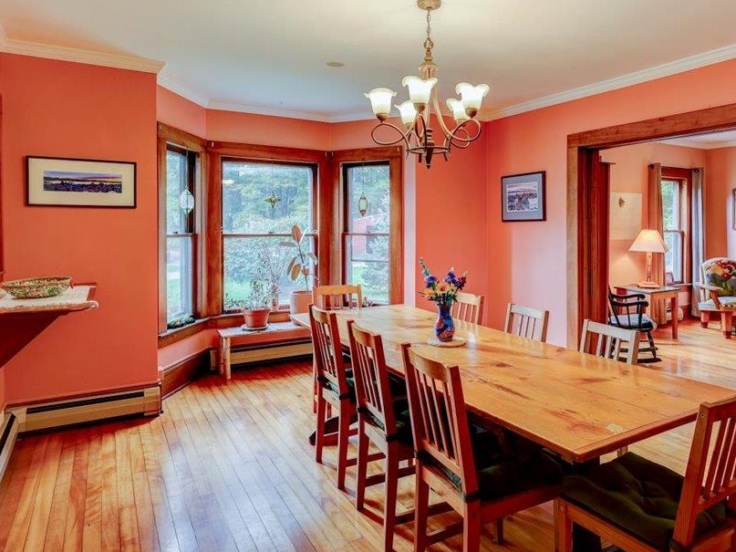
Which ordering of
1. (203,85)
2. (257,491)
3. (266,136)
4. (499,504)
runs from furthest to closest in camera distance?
(266,136), (203,85), (257,491), (499,504)

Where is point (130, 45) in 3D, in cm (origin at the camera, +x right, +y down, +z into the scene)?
(-154, -153, 330)

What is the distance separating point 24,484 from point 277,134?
348cm

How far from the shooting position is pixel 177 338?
4.51m

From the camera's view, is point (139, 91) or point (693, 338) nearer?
point (139, 91)

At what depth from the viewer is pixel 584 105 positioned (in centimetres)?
405

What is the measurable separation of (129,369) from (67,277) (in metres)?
0.79

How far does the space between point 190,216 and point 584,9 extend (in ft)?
12.2

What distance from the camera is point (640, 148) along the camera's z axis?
627 centimetres

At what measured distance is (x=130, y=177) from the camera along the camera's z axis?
12.0 ft

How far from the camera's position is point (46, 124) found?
341 cm

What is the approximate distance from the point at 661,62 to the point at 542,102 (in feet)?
4.02

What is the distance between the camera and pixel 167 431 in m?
3.63

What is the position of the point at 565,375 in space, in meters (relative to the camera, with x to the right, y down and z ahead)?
(0.86, 0.42, 2.15)

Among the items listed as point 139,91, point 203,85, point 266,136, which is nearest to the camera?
point 139,91

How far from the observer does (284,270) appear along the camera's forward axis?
17.8ft

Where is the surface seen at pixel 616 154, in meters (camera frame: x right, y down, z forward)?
(3.16, -1.55, 6.00)

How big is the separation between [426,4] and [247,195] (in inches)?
123

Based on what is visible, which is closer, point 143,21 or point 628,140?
point 143,21

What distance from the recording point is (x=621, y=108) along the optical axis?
3.74m

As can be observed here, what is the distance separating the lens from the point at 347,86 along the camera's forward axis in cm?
413

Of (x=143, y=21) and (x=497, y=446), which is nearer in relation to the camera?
(x=497, y=446)

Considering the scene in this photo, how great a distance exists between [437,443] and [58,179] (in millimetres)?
3043
